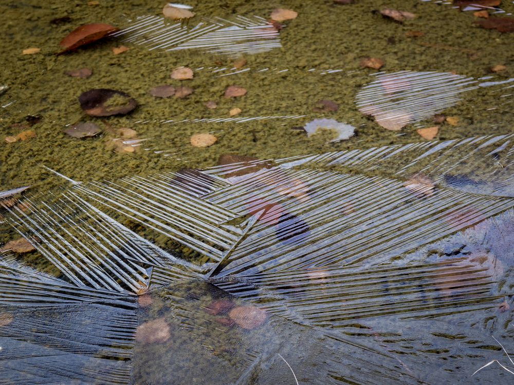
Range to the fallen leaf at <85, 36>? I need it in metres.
0.721 m.
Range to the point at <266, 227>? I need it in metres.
0.551 m.
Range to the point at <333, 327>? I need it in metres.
0.499 m.
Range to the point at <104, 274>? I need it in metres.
0.526 m.
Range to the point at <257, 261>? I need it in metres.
0.533 m.
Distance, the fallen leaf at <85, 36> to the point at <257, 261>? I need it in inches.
12.7 in.
